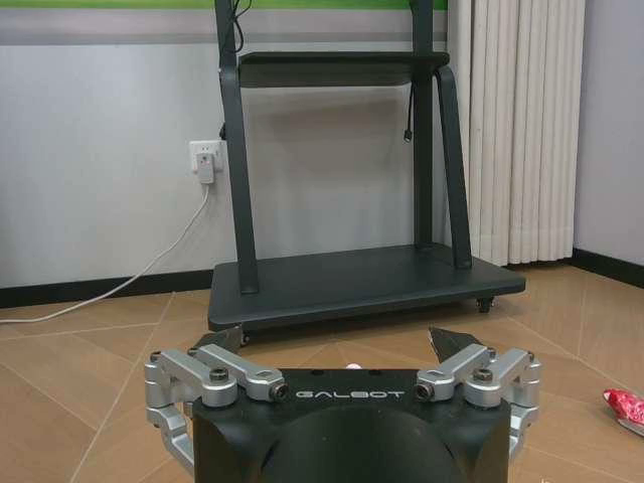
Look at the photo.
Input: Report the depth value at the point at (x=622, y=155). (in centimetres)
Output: About 104.9cm.
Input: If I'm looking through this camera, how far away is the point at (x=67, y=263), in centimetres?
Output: About 112.0cm.
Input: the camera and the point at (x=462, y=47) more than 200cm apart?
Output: No.
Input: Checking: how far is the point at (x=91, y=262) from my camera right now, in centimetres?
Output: About 112.9cm.
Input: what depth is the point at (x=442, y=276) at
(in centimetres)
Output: About 92.3cm.
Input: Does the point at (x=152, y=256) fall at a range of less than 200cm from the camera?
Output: Yes.
